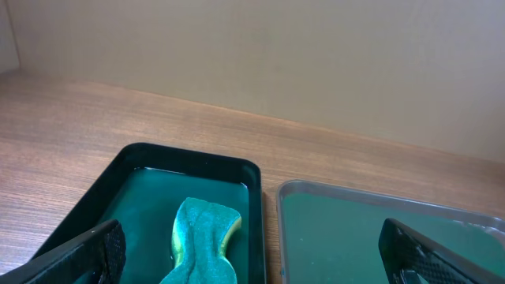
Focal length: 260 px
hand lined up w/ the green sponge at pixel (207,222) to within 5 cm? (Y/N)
N
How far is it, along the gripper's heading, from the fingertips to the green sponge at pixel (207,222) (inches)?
Estimated 5.2 in.
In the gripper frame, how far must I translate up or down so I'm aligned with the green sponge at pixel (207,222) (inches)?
It's 4.7 in down.
